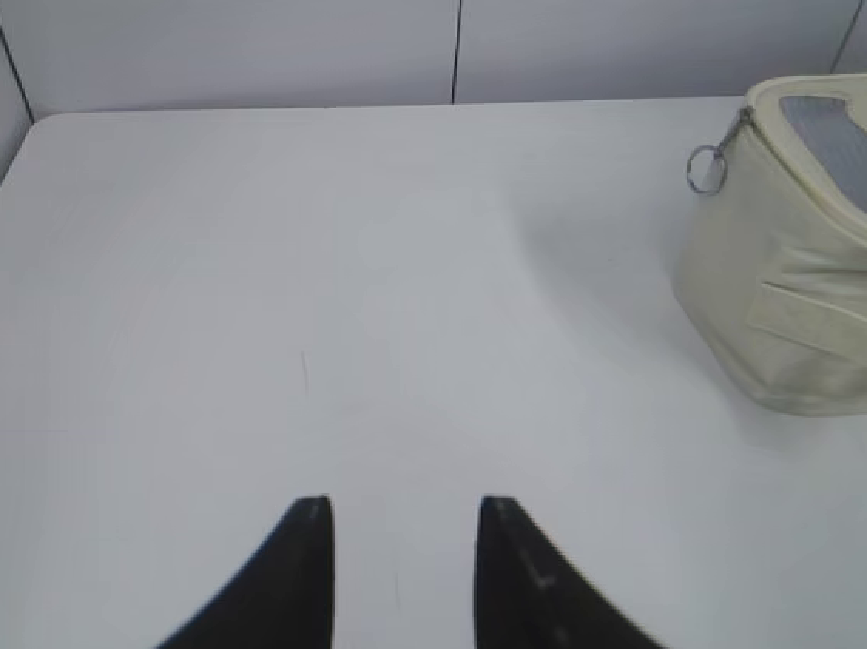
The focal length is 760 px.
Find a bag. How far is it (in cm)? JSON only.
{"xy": [795, 262], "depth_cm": 38.9}
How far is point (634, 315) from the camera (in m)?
0.497
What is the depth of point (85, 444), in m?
0.414
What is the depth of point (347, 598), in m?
0.358
